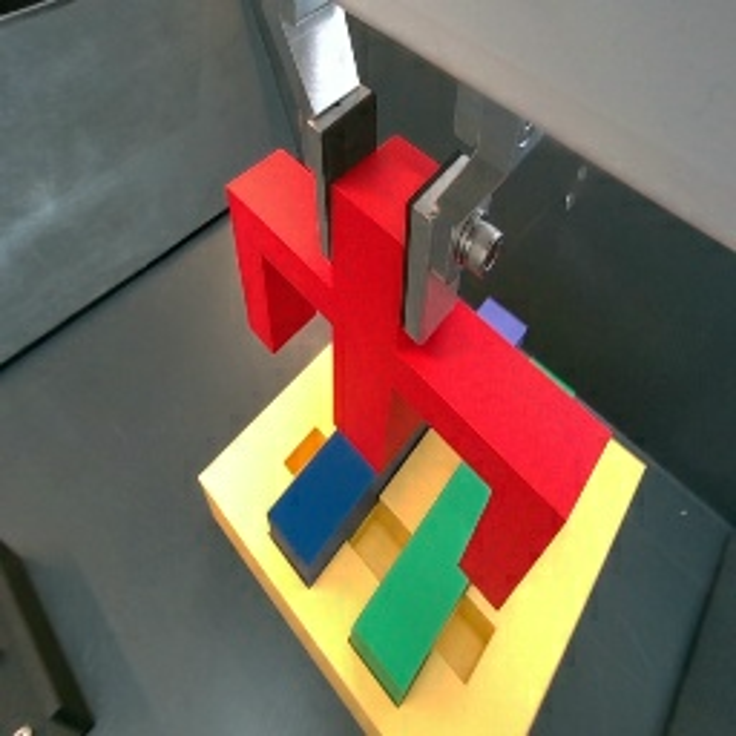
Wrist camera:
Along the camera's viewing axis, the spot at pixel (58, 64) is 44.0cm out.
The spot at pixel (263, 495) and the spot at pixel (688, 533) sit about 34.1cm from each other.
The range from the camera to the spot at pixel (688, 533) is 36.2cm.
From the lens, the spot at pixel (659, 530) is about 36.3cm away.
